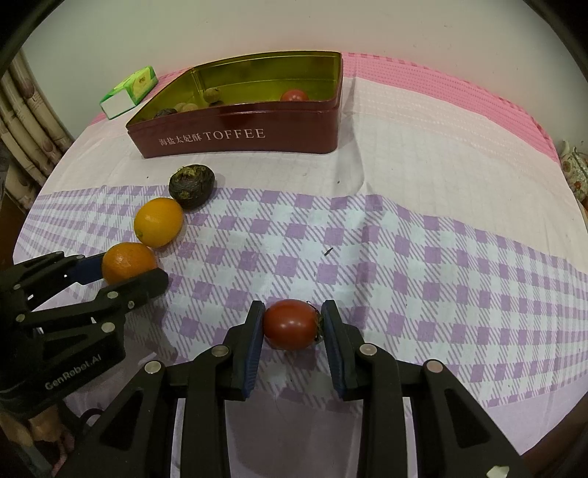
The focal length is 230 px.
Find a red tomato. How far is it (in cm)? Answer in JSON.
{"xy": [290, 324], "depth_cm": 10.5}
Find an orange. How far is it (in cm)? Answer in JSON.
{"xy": [128, 263], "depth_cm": 11.7}
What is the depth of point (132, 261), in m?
0.12
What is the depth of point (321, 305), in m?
0.13
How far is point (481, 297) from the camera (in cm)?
11.8
